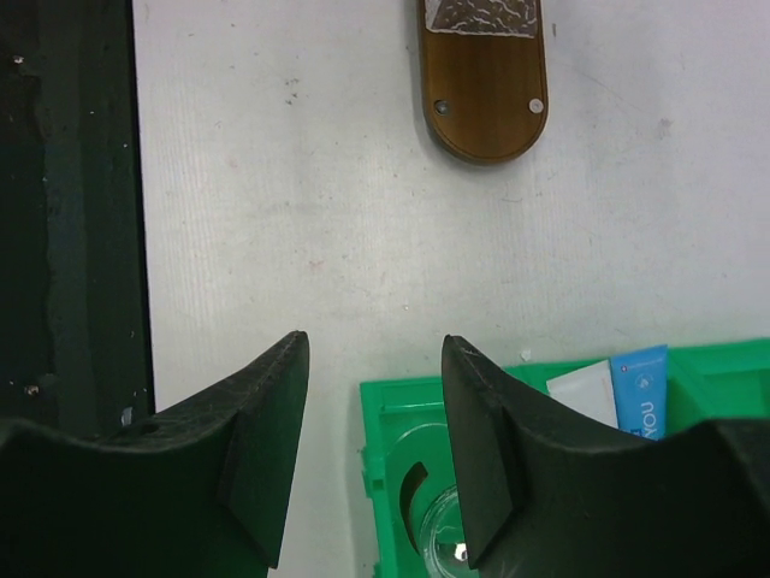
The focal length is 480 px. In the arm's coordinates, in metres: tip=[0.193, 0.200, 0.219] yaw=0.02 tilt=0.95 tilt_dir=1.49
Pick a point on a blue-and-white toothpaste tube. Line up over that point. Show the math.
Blue-and-white toothpaste tube: pixel (640, 372)
Going straight down, the gripper lands at: (338, 331)
Error right in the picture ≈ 0.214 m
Error up in the picture ≈ -0.028 m
Picture right, in the arm's axes = (cos(yaw), sin(yaw)) = (cos(0.02), sin(0.02)) = (1.000, 0.020)
Picture up, in the arm's axes = (-sin(yaw), cos(yaw)) = (-0.020, 1.000)
Move = error right × picture right + error up × picture up = 0.214 × (1.000, 0.020) + (-0.028) × (-0.020, 1.000) = (0.215, -0.024) m
Target = tip + move = (0.193, 0.200) + (0.215, -0.024) = (0.408, 0.176) m
Length of the move = √(0.215² + (-0.024)²) = 0.216 m
Lined up to begin with (within 0.02 m)? 0.216 ≥ 0.02, so no
